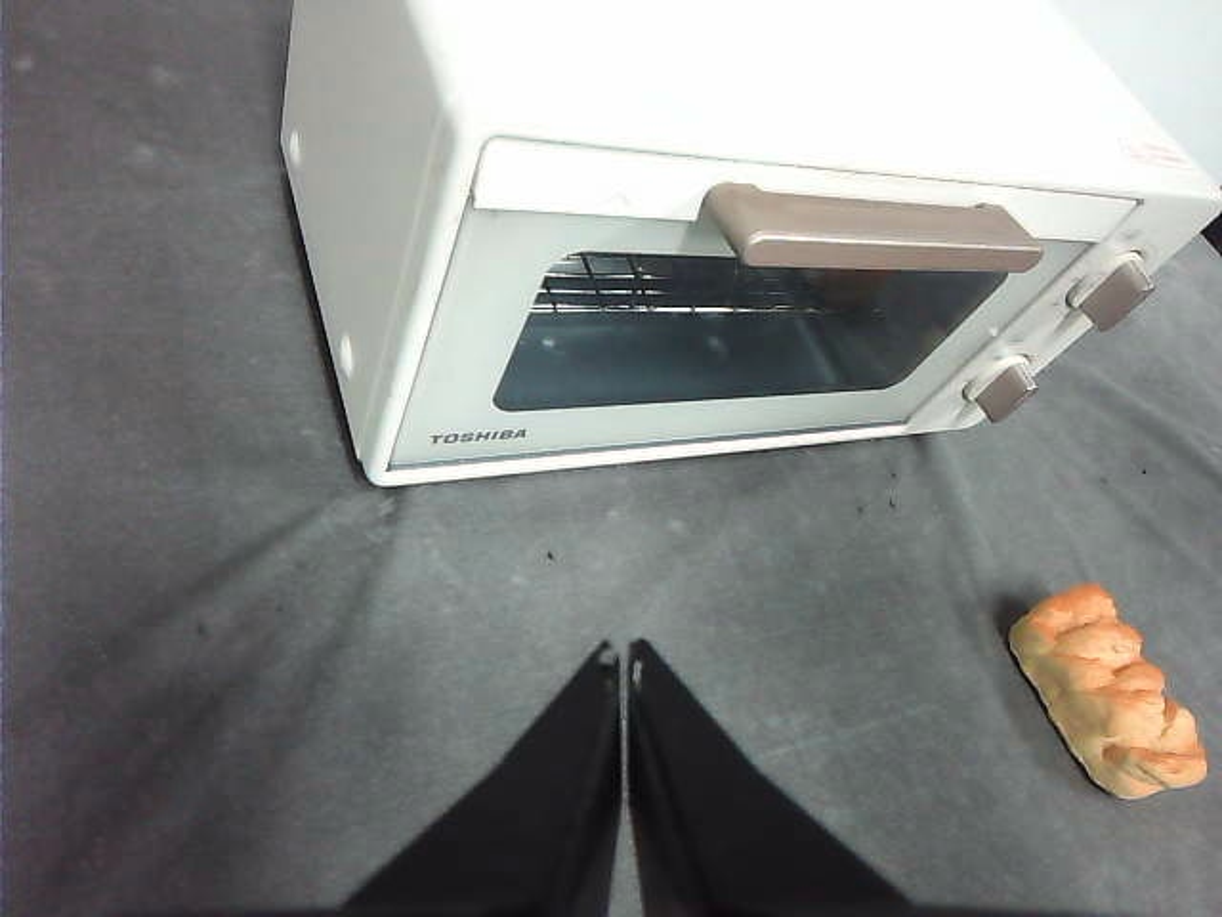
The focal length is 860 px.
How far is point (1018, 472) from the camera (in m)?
0.567
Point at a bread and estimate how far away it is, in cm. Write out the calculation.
Position in the image: (1135, 740)
Edge pixels: (1059, 730), (1158, 667)
Apparent size = sqrt((1158 - 1059)^2 + (730 - 667)^2) = 117 px
Actual size ≈ 5.5 cm
Depth = focal length * actual size / apparent size = 860 * 5.5 / 117 = 40.4 cm
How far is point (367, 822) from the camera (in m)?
0.304
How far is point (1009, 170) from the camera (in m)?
0.319
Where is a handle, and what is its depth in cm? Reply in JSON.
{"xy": [774, 230], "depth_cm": 26.0}
